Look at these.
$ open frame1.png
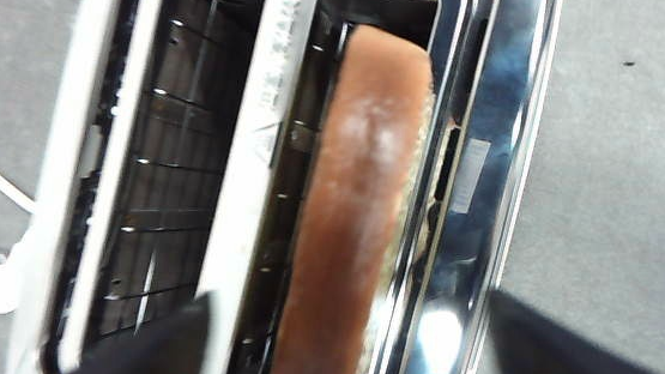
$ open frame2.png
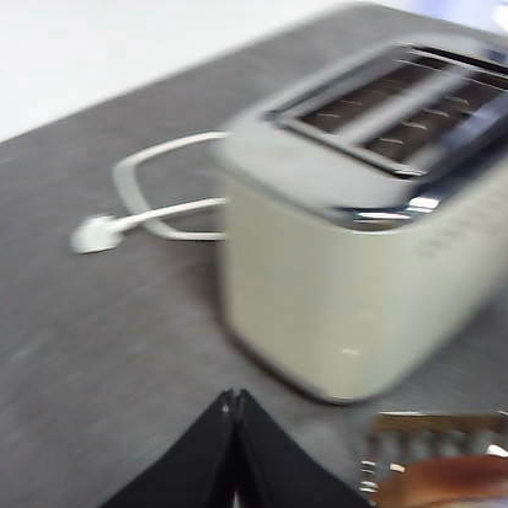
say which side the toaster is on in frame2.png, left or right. right
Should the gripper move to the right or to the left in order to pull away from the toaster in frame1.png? right
